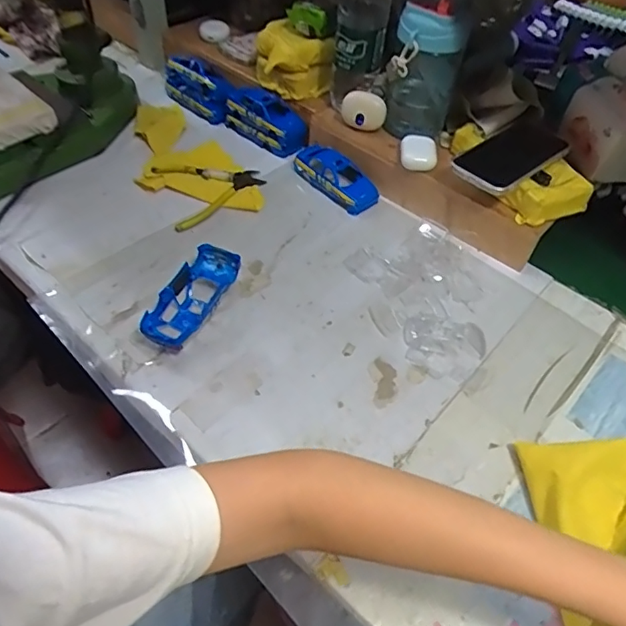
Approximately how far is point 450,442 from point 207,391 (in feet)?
0.777

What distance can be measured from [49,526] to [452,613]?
0.311 metres

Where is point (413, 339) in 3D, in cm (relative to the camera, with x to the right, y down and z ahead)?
(10.8, 2.8, 55.4)

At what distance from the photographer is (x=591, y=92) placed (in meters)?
0.669

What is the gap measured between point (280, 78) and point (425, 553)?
0.670 meters

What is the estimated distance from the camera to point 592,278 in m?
0.706

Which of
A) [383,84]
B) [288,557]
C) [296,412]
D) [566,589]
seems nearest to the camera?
[566,589]

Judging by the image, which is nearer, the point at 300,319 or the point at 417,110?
the point at 300,319

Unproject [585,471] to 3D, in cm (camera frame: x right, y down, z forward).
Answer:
(22.7, 13.2, 43.3)

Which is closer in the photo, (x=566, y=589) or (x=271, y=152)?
(x=566, y=589)

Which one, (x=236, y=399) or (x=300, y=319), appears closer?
(x=236, y=399)

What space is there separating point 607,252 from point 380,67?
396 millimetres

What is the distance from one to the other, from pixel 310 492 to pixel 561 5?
1.261m

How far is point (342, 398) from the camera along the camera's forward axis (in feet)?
1.662

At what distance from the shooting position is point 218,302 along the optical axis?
0.565 meters

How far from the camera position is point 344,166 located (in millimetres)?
690

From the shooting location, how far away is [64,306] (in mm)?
564

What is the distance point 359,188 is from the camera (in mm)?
693

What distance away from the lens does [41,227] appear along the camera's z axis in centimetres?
63.2

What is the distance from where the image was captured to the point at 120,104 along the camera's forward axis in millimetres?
801

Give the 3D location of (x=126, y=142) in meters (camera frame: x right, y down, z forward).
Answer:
(-0.272, -0.249, 0.757)

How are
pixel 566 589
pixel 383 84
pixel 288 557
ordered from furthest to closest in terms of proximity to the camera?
pixel 383 84, pixel 288 557, pixel 566 589

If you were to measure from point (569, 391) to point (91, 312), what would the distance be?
1.666 ft
